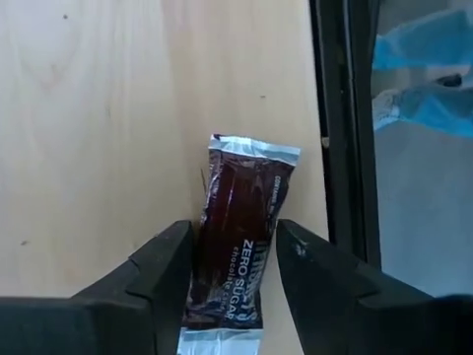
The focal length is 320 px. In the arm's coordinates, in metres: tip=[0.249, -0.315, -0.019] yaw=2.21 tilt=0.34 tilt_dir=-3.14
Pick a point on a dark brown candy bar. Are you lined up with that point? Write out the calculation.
Dark brown candy bar: at (236, 237)
Spot straight below the gripper: (236, 235)
Gap right in the image: about -0.004 m
Gap up in the image: about 0.003 m
Image right, in the arm's axes = (cos(yaw), sin(yaw)) = (cos(2.21), sin(2.21)) = (-0.597, 0.803)
Image up, in the arm's axes = (-sin(yaw), cos(yaw)) = (-0.803, -0.597)
Move = gap right * image right + gap up * image up = -0.004 * (-0.597, 0.803) + 0.003 * (-0.803, -0.597) = (0.000, -0.005) m
New position = tip + move = (0.249, -0.315) + (0.000, -0.005) = (0.249, -0.320) m
Distance to move = sqrt(0.000^2 + (-0.005)^2) = 0.005 m
Lined up (within 0.02 m)? 0.005 < 0.02, so yes
